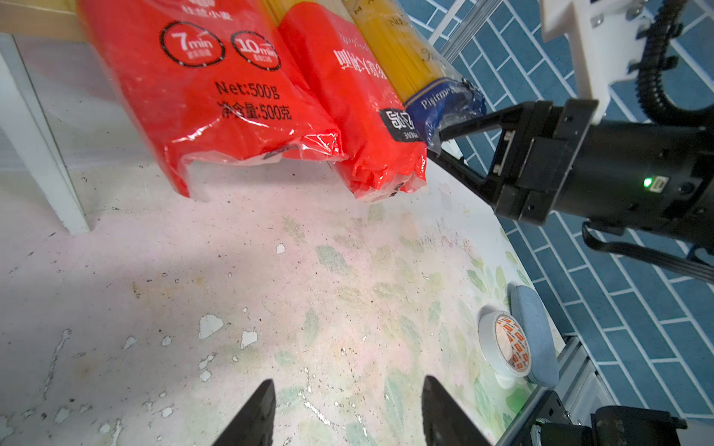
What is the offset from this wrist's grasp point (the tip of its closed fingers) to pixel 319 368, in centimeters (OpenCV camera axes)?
(-2.9, 7.3, 15.9)

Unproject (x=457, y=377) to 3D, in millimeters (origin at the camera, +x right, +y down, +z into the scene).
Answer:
(149, 177, 341)

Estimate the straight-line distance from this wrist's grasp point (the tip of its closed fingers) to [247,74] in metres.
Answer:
0.134

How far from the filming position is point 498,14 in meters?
0.579

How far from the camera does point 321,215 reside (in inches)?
12.94

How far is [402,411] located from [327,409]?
3.75 inches

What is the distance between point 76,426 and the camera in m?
0.162

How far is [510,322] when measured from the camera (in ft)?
1.367

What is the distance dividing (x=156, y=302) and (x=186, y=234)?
6.2cm

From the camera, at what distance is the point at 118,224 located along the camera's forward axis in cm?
21.6

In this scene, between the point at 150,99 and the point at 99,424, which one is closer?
the point at 150,99

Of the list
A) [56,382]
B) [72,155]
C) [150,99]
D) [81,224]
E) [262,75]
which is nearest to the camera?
[150,99]

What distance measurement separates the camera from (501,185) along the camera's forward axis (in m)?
0.171

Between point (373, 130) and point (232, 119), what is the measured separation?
74mm

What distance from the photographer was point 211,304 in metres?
0.228

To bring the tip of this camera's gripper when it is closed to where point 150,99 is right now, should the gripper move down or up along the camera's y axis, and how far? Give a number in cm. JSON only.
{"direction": "up", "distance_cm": 10.0}

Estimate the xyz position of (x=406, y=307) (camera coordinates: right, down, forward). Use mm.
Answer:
(78, 89, 341)

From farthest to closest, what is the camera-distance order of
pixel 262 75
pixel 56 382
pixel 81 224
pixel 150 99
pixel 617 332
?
pixel 617 332, pixel 81 224, pixel 56 382, pixel 262 75, pixel 150 99

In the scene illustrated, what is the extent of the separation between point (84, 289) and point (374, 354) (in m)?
0.268

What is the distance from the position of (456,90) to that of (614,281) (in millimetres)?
581

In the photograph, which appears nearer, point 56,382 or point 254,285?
point 56,382

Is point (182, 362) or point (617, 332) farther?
point (617, 332)

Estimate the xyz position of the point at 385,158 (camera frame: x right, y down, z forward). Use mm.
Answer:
(20, -42, 140)

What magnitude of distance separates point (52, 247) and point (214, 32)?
0.202 m

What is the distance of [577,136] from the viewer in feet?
0.446

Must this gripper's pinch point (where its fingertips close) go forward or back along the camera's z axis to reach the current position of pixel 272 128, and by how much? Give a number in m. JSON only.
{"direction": "forward", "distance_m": 0.019}

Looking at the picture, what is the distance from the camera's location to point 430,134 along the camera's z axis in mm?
185
